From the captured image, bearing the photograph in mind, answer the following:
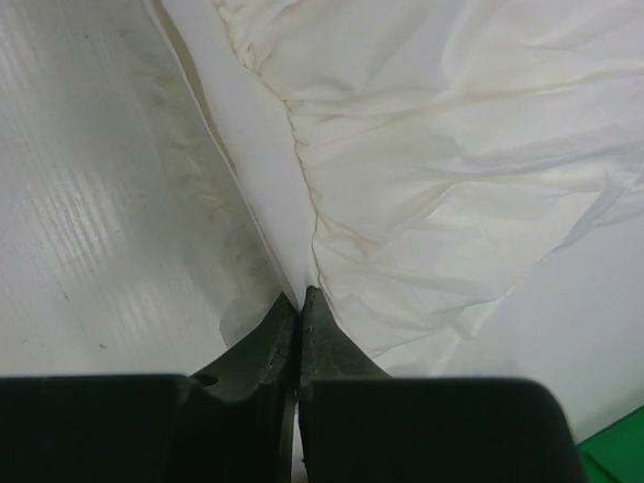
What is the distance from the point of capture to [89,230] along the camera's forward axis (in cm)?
18.0

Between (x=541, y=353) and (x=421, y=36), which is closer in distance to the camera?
(x=421, y=36)

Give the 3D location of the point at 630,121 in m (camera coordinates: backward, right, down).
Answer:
(-0.235, 0.170, -0.066)

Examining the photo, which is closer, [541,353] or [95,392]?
[95,392]

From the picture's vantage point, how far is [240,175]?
175 millimetres

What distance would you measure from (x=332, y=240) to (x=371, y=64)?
0.258ft

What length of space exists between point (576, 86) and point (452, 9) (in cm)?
8.5

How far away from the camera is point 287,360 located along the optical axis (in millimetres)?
87

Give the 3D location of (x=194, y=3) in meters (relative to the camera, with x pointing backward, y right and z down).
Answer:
(-0.157, -0.047, -0.088)

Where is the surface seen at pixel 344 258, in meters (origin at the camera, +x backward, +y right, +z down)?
(-0.204, 0.011, 0.008)

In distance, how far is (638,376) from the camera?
350mm

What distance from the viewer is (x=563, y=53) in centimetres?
21.3

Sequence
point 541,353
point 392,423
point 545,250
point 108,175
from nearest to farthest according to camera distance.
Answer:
point 392,423, point 108,175, point 545,250, point 541,353

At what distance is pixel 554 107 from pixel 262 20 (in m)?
0.151

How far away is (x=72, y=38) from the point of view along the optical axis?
15.6 cm

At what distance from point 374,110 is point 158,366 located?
16.0 cm

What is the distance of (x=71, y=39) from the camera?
156 mm

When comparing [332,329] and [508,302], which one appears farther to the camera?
[508,302]

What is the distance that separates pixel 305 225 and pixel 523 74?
0.131 meters

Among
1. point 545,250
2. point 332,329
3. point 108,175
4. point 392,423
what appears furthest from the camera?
point 545,250

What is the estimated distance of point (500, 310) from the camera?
27.3cm

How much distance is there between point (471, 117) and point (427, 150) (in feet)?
0.090

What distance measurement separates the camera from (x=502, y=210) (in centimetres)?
22.4
